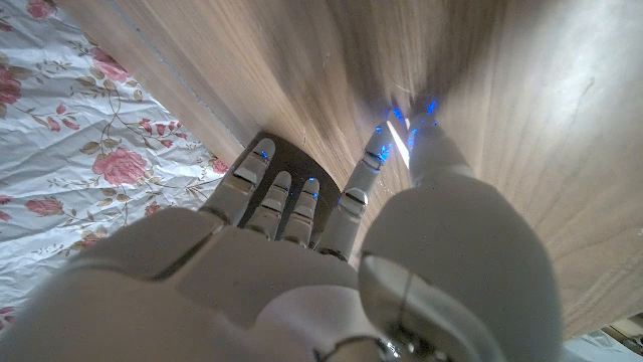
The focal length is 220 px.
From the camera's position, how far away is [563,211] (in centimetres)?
13.3

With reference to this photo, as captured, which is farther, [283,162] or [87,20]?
[87,20]

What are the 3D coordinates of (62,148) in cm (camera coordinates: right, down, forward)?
(-49.5, -7.1, 42.4)

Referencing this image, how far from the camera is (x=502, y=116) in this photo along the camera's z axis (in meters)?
0.110

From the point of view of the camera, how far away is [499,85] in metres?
0.101

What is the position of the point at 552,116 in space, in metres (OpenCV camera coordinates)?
(0.100, -0.030, 0.099)

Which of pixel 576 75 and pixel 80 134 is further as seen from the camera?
pixel 80 134

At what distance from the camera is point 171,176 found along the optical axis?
1.857 feet

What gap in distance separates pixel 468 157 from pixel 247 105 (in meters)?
0.228

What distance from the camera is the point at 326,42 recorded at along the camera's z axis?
13.5cm

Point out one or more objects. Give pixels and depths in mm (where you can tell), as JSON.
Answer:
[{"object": "dark kettle", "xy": [292, 165], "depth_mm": 269}, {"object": "clothespin", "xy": [399, 136]}]

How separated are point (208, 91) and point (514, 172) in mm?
328

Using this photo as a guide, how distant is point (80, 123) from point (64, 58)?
103mm

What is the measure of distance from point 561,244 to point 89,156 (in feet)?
2.322

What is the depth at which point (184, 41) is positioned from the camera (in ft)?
0.751

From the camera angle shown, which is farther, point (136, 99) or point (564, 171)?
point (136, 99)

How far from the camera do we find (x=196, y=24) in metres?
0.195

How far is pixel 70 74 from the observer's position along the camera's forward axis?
0.413 m
